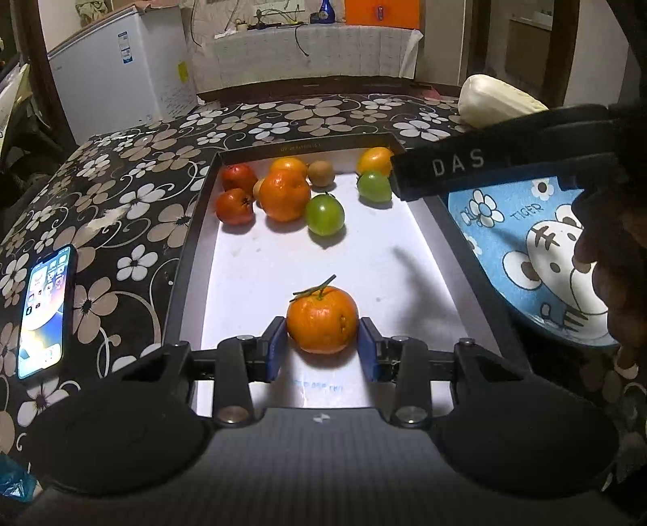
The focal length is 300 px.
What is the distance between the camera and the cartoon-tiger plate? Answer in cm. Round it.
21 cm
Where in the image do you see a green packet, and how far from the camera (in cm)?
not in this picture
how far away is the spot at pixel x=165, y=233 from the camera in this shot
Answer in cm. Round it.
26 cm
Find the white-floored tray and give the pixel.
x=259, y=259
